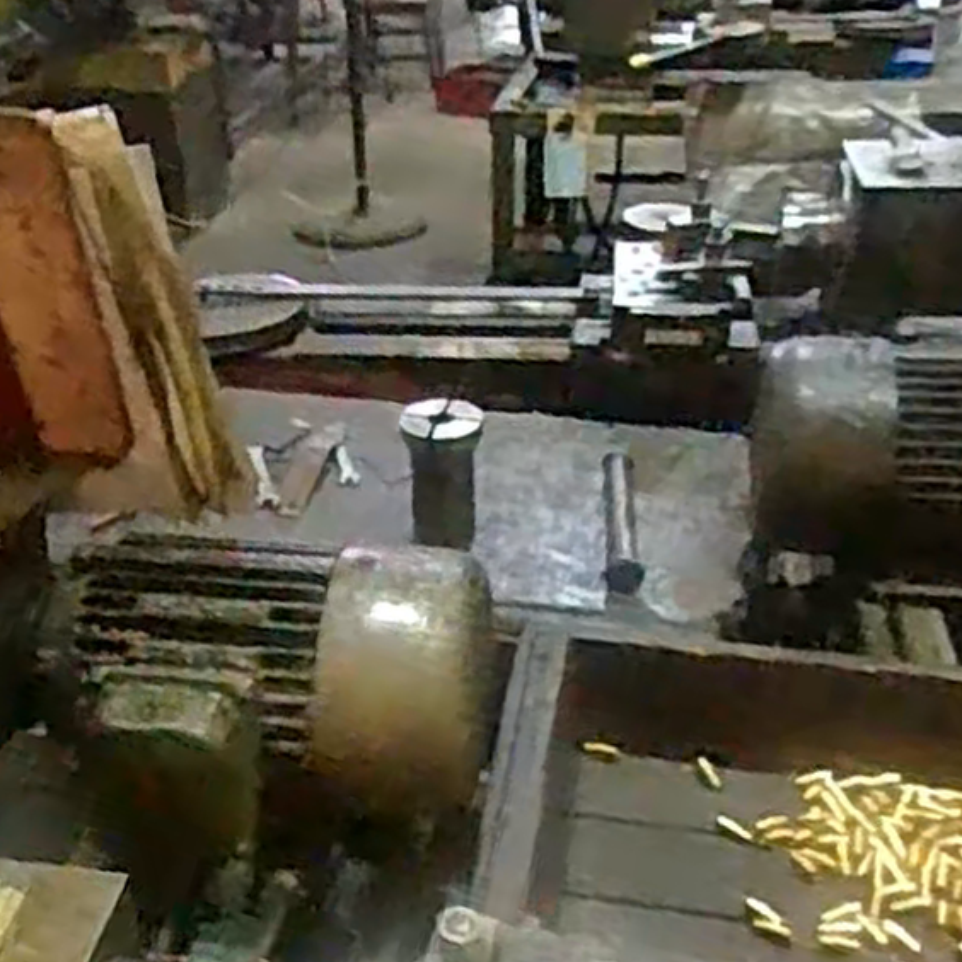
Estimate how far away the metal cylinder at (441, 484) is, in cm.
105.7
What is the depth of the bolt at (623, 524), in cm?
106.4
